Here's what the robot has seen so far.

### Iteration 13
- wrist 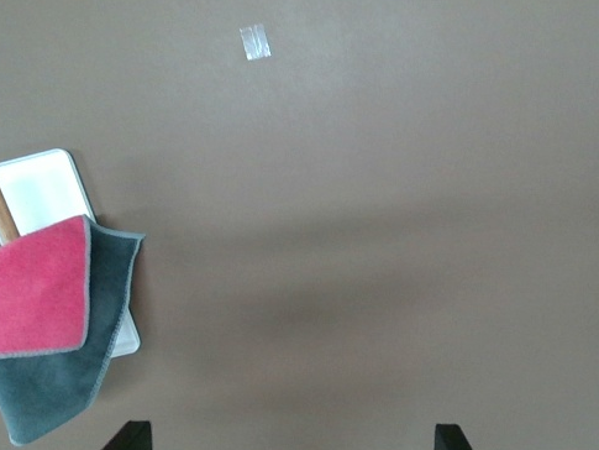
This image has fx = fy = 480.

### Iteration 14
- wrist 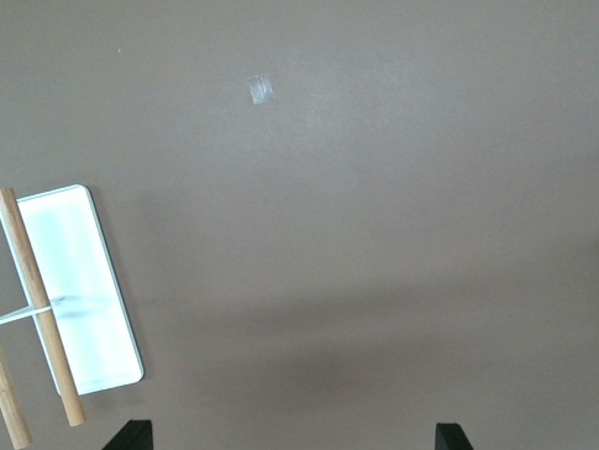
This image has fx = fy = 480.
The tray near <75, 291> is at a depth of 58 cm.
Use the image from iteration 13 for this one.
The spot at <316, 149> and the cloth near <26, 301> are 32 cm apart.
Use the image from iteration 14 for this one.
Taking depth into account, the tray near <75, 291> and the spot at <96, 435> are 18 cm apart.
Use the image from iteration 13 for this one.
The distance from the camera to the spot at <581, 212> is 53 cm.
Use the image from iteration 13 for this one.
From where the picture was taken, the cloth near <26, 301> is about 45 cm away.
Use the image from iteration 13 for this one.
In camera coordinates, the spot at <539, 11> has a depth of 49 cm.
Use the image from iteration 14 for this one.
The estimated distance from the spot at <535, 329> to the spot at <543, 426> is 12 cm.
